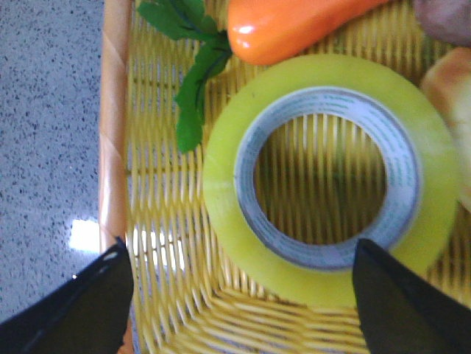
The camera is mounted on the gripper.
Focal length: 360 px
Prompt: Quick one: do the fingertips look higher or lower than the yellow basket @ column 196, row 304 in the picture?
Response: Higher

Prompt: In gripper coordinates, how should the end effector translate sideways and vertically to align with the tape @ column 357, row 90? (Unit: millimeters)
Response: 55mm right / 47mm up

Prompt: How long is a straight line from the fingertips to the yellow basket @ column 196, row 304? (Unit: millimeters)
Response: Approx. 97mm

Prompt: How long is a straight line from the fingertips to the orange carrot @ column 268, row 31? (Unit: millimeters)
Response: Approx. 129mm

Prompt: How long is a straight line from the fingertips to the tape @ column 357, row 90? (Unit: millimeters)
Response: Approx. 99mm

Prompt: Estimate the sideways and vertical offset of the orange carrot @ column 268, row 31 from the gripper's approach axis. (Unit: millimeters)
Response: 17mm right / 72mm up

